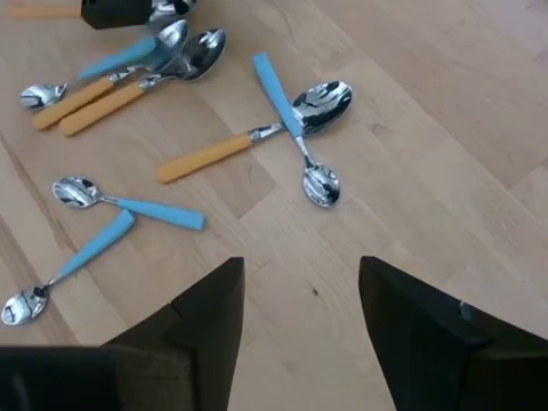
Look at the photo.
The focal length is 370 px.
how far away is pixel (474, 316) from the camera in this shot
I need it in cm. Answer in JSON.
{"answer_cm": 6.9}
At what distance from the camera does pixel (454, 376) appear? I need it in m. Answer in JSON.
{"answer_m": 0.062}
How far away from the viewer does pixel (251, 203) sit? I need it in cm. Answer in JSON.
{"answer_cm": 33.0}
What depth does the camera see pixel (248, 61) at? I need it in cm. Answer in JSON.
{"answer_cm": 35.4}
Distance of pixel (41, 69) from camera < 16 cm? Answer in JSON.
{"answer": false}
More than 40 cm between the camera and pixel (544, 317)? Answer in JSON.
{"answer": false}
